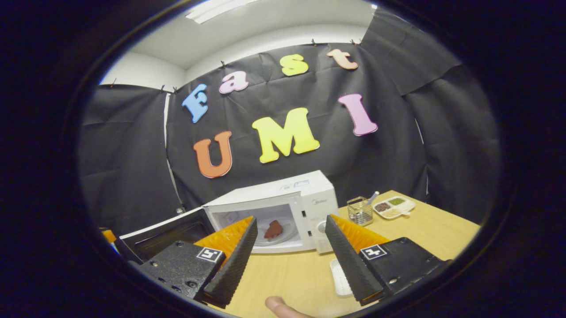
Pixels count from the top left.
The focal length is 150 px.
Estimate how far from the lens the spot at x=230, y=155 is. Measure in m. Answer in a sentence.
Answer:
I'd estimate 0.841 m.
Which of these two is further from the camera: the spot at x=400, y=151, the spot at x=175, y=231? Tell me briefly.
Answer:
Looks like the spot at x=400, y=151.
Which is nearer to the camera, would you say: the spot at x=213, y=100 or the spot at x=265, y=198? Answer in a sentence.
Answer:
That's the spot at x=265, y=198.
